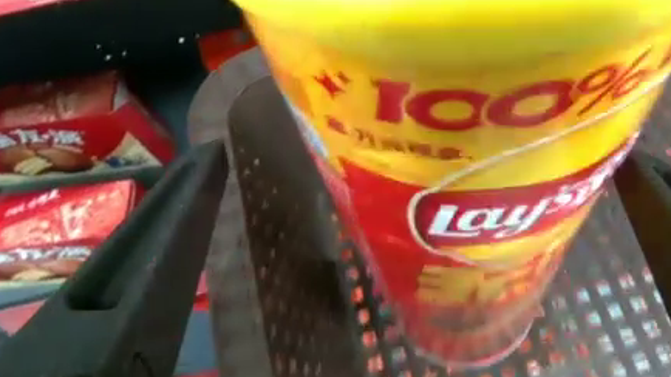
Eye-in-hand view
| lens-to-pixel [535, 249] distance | 0.101 m |
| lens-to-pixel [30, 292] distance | 0.557 m |
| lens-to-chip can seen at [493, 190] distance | 0.076 m |
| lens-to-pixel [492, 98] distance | 0.058 m |
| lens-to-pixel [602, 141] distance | 0.070 m |
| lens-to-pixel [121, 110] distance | 0.512 m |
